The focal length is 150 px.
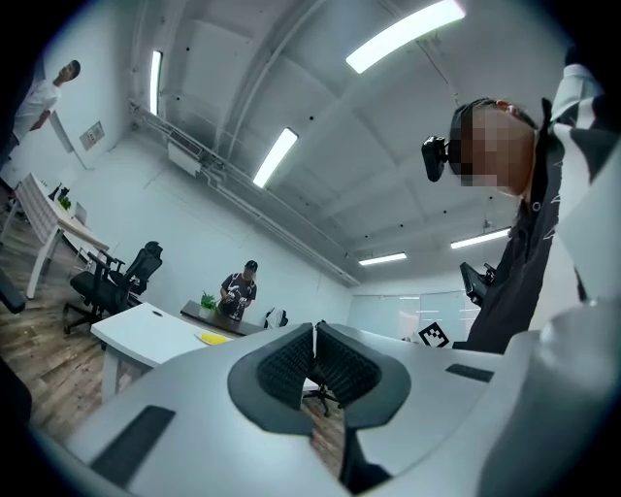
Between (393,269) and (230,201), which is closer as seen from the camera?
(230,201)

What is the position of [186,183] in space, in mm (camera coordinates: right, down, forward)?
(-2915, -1536, 2640)

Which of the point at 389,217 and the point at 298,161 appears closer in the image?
the point at 298,161

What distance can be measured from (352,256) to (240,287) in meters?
2.794

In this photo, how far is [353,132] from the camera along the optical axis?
204.0 cm

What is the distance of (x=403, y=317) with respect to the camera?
10.383 ft

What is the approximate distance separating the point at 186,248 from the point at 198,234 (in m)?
0.397

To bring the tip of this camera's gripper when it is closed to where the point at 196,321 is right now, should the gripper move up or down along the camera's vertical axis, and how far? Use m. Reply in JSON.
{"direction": "down", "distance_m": 0.544}

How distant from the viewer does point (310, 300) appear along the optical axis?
4.002m

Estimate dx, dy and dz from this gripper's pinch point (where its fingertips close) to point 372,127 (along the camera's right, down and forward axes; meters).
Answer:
(0.976, -2.064, 1.796)

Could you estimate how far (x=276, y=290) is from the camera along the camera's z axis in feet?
11.446

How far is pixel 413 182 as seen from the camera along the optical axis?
2.387 m

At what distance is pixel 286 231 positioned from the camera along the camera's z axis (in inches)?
131.78

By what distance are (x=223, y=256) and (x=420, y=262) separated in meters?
4.987

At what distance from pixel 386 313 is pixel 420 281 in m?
1.243

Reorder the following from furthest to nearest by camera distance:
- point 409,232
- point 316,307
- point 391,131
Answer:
point 316,307 > point 409,232 > point 391,131

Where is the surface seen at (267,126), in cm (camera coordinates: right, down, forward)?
(-82.5, -227.3, 218.2)

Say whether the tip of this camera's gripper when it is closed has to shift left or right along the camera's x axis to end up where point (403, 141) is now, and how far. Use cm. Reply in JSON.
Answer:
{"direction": "right", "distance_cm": 151.9}

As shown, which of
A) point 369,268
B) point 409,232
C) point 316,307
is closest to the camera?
point 409,232

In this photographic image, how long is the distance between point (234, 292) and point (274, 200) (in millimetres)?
2534

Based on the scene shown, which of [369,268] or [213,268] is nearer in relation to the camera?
[213,268]

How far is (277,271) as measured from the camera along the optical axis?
3644mm

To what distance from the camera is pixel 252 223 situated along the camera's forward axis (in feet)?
11.525

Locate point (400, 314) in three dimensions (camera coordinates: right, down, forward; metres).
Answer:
(2.255, 1.649, 3.268)

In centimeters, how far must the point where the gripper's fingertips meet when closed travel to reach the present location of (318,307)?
432.7

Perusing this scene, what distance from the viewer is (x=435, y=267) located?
10.378 ft

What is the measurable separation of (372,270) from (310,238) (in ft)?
7.561
